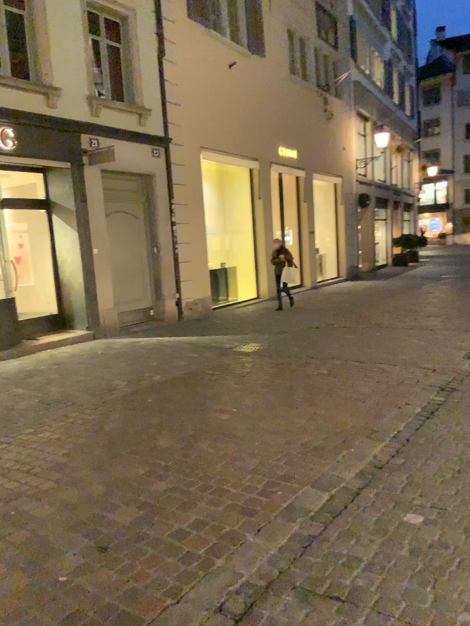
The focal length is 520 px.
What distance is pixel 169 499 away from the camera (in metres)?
2.86

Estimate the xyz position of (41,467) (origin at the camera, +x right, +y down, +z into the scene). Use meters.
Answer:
(-1.27, 1.06, 3.42)

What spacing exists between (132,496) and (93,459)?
675 mm

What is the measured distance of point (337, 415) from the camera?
4.12 meters

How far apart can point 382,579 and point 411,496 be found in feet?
2.52

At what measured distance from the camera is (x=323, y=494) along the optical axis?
2836mm

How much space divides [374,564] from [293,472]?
3.26ft

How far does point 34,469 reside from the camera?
3.38 meters

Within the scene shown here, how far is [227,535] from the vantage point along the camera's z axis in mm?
2471

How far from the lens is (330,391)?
4809 mm

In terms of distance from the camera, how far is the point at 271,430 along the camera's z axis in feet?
12.7

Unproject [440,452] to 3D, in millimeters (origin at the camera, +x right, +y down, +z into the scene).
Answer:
(1322, 937, 3316)

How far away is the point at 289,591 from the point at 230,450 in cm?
150

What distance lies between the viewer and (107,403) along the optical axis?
4.75 metres

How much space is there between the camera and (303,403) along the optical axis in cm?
448

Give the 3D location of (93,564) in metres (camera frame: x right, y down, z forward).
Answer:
(-0.62, 1.14, 2.29)
